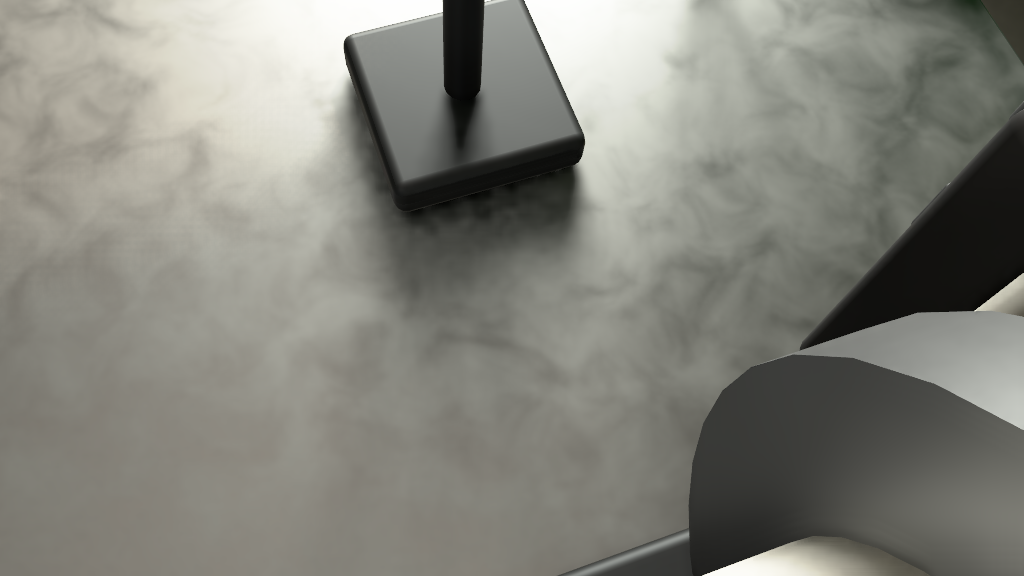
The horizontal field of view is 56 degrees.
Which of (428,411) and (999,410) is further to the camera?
(428,411)

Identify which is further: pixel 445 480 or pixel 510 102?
pixel 510 102

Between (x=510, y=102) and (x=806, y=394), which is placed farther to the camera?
(x=510, y=102)

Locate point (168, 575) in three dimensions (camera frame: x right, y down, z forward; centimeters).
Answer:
(-23.1, 19.4, 64.9)

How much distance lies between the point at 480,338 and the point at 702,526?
227mm

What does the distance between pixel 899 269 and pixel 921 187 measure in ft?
1.030

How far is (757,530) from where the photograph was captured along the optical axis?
19.72 inches

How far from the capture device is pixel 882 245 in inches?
30.81

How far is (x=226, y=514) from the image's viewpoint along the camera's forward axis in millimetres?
668

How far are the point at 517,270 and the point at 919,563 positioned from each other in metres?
0.444

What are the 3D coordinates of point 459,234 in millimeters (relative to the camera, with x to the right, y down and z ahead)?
(-42, -42, 765)

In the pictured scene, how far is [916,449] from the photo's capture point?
33.2 cm

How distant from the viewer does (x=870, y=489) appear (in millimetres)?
371

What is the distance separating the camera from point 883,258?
546 millimetres

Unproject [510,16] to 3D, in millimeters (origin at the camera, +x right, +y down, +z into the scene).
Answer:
(-1, -227, 806)

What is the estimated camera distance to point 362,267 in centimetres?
74.9

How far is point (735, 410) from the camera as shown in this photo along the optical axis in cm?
48.2

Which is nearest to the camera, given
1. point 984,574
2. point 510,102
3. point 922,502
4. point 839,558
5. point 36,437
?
point 984,574

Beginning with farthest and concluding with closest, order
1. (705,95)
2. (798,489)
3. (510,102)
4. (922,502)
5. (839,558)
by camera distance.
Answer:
(705,95), (510,102), (798,489), (839,558), (922,502)

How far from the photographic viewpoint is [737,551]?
21.28 inches

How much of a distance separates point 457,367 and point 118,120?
35.1cm

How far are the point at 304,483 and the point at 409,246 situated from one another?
0.199 metres

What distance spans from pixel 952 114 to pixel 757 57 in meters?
0.175
